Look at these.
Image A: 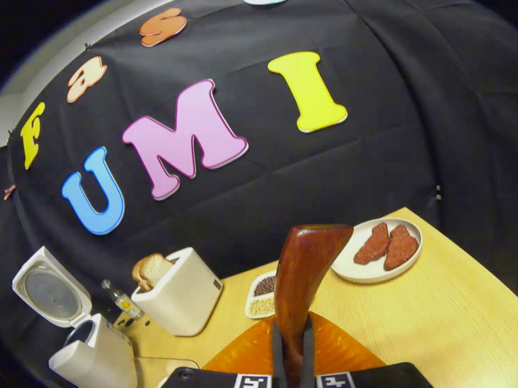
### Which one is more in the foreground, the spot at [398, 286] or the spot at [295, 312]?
spot at [295, 312]

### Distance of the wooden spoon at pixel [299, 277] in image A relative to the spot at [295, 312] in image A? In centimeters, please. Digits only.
2.4

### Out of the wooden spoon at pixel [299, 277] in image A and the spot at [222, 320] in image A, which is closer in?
wooden spoon at pixel [299, 277] in image A

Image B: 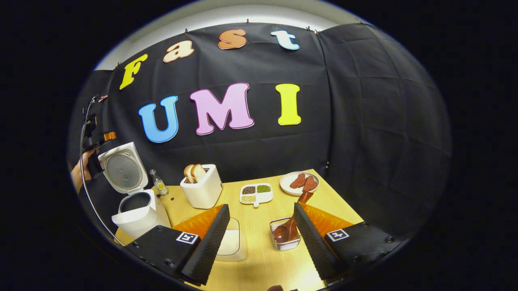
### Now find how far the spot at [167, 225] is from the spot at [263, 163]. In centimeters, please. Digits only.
69.3

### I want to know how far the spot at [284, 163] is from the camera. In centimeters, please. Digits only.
87.7

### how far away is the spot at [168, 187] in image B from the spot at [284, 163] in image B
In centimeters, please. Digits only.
83.9

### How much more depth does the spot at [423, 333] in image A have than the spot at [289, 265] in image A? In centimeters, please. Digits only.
6.9

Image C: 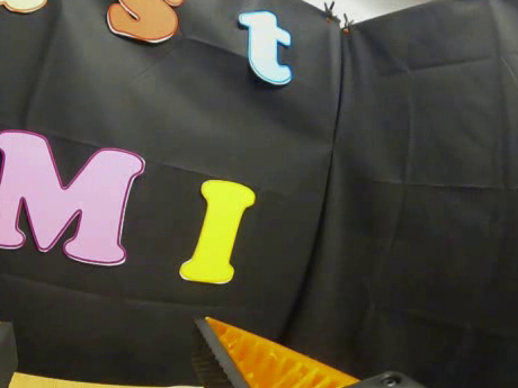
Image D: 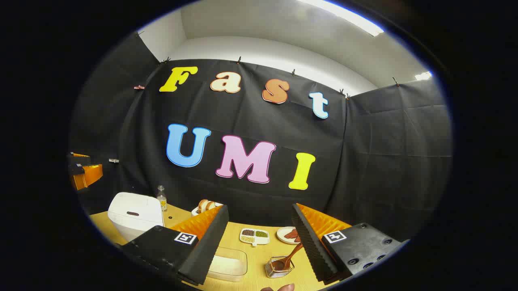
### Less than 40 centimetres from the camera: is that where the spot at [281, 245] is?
no

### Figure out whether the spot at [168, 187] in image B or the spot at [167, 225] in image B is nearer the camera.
spot at [167, 225] in image B

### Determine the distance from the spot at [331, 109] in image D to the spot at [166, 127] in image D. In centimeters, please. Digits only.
138.7

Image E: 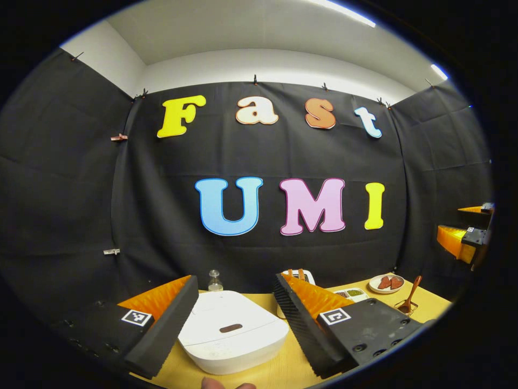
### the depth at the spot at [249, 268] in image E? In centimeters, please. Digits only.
77.6

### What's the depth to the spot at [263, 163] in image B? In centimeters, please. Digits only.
84.9

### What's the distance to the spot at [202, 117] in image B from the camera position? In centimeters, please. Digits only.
69.8

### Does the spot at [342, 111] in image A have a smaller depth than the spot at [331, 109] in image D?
yes

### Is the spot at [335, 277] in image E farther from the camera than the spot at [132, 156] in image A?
yes

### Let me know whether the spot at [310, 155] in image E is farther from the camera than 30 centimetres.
yes

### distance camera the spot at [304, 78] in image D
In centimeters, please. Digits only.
104.5

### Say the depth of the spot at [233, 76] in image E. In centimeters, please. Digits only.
91.2

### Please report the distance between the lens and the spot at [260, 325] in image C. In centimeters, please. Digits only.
105.6

